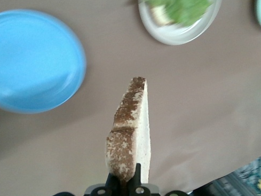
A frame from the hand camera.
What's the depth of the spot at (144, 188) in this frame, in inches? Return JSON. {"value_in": 4.7}
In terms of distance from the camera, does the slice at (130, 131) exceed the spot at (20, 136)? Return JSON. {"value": false}
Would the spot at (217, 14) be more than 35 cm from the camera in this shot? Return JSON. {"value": true}
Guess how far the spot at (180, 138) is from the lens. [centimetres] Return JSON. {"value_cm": 67.6}
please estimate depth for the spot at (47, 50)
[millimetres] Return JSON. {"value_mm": 415}
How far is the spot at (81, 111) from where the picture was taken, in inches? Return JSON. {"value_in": 20.0}
